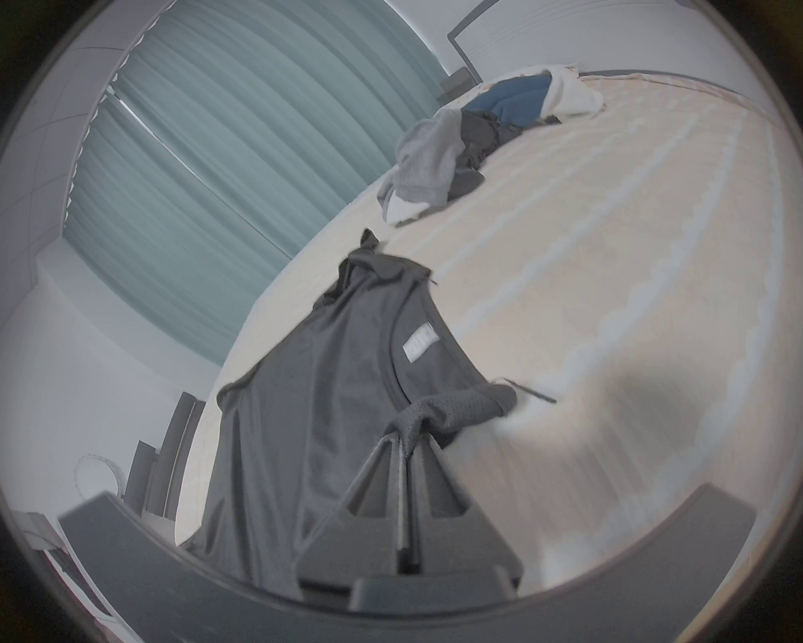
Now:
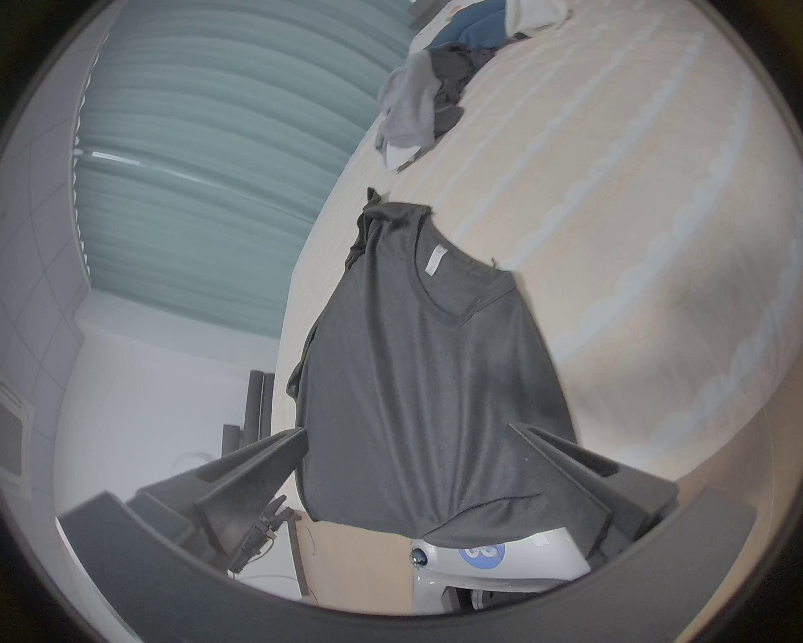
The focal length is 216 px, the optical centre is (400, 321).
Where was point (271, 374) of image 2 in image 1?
[202, 403]
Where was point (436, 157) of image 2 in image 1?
[447, 219]
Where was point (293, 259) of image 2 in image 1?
[260, 289]
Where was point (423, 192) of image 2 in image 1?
[426, 253]
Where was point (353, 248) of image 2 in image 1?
[326, 293]
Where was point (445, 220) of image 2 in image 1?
[452, 295]
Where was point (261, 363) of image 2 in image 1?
[195, 388]
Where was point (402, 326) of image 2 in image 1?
[367, 426]
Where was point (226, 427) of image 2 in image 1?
[141, 445]
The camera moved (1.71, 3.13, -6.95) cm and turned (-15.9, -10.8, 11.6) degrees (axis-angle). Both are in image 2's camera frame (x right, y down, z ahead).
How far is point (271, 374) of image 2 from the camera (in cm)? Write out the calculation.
Match in image 1: (202, 403)
Lens distortion: too large to triangulate
Estimated depth ≈ 225.4 cm
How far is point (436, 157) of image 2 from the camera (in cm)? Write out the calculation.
Match in image 1: (447, 219)
Lens distortion: too large to triangulate
Estimated depth ≈ 28.1 cm
